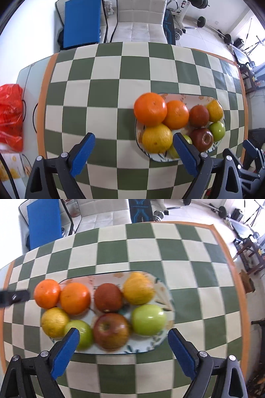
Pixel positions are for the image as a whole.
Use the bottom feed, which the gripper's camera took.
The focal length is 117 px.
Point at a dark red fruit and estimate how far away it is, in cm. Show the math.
Pixel: (108, 297)
Edges: (107, 283), (109, 312)
Size in the image = sqrt((109 - 107)**2 + (312 - 283)**2) = 29 px
Actual size ~ 5.0 cm
Distance = focal length * actual size / size in the image = 117 * 5.0 / 29 = 20.2 cm
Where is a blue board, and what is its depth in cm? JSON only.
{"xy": [44, 219], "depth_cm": 55.6}
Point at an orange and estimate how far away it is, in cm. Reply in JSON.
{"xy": [47, 293], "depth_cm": 18.7}
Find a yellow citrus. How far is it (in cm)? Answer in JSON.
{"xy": [55, 322], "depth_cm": 17.7}
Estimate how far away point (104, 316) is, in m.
0.180
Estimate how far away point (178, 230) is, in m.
0.287
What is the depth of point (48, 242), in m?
0.640
